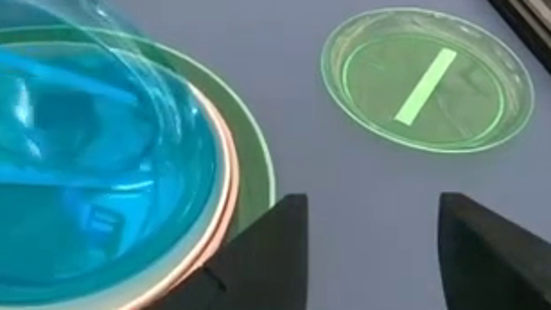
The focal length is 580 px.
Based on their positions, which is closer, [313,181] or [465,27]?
[313,181]

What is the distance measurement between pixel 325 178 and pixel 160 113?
0.105 m

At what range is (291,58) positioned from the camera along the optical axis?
16.86 inches

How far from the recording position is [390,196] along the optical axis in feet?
1.138

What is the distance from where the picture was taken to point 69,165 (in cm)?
29.6

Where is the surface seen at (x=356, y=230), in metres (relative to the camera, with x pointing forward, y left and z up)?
(0.329, -0.046, -0.042)

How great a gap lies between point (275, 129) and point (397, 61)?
11.8 centimetres

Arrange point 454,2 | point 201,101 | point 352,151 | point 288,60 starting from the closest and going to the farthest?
point 201,101
point 352,151
point 288,60
point 454,2

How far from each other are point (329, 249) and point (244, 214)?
2.42 inches

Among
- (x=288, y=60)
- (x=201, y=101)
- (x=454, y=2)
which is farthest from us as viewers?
(x=454, y=2)

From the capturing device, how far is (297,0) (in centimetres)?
48.0

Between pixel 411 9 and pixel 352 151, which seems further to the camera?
pixel 411 9

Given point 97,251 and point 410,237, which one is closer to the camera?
point 97,251

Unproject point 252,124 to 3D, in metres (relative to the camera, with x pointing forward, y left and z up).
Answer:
(0.322, 0.012, 0.017)

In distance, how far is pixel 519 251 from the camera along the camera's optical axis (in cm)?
7.9

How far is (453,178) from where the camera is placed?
14.09 inches

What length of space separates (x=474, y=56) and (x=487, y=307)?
392 millimetres

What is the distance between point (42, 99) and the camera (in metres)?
0.311

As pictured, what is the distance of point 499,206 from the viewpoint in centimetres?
34.5

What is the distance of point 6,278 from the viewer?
9.88 inches

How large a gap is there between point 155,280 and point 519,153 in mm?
252

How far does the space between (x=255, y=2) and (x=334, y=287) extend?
26.2 cm

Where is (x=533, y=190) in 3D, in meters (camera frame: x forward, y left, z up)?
(0.355, -0.161, -0.022)
